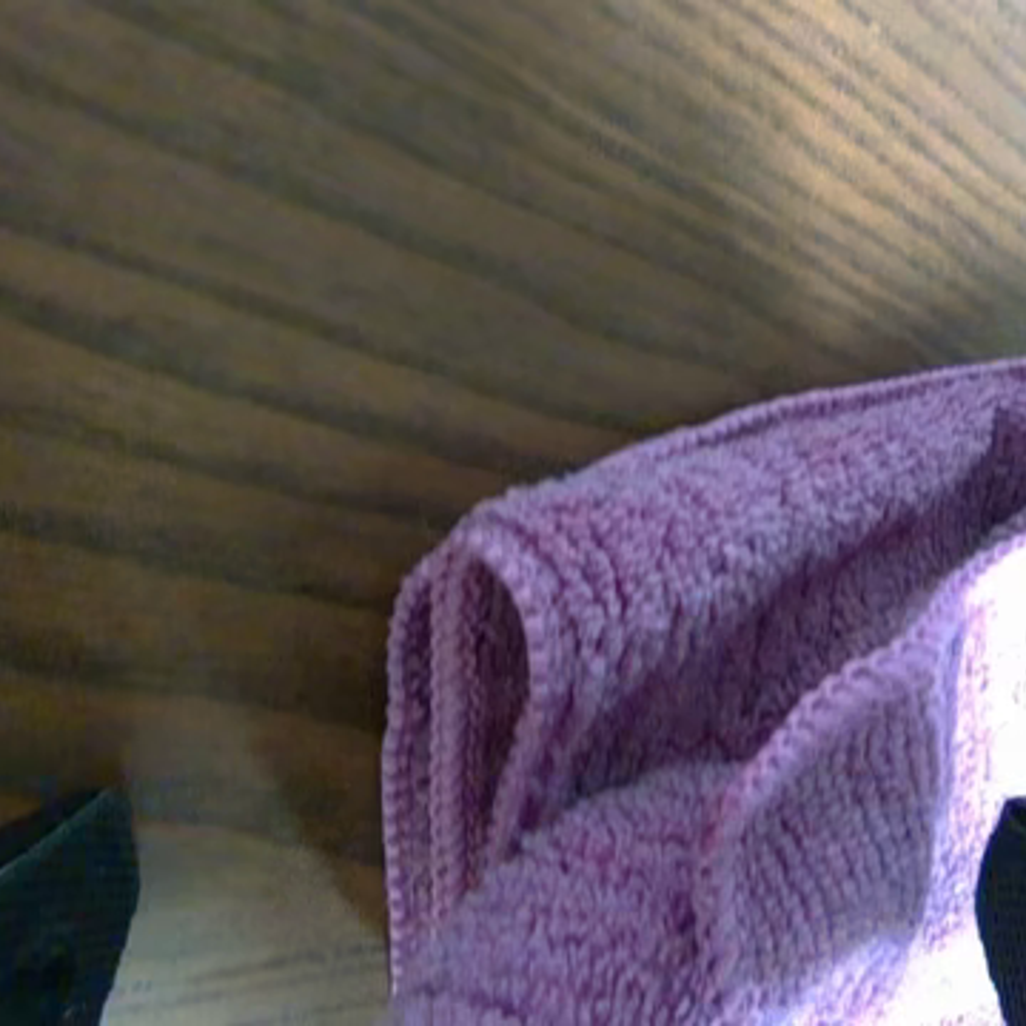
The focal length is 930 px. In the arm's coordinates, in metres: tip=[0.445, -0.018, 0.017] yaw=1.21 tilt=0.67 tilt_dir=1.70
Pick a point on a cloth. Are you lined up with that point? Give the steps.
Cloth: pixel (847, 622)
Where the gripper would land if lowered vertically: (540, 842)
Gap right in the picture ≈ 0.044 m
Gap up in the picture ≈ 0.017 m
Picture right, in the arm's axes = (cos(yaw), sin(yaw)) = (cos(1.21), sin(1.21)) = (0.353, 0.936)
Picture up, in the arm's axes = (-sin(yaw), cos(yaw)) = (-0.936, 0.353)
Move = gap right × picture right + gap up × picture up = 0.044 × (0.353, 0.936) + 0.017 × (-0.936, 0.353) = (0.000, 0.047) m
New position = tip + move = (0.445, -0.018) + (0.000, 0.047) = (0.445, 0.029) m
Distance to move = √(0.000² + 0.047²) = 0.047 m
Lined up (within 0.02 m)? 0.047 ≥ 0.02, so no
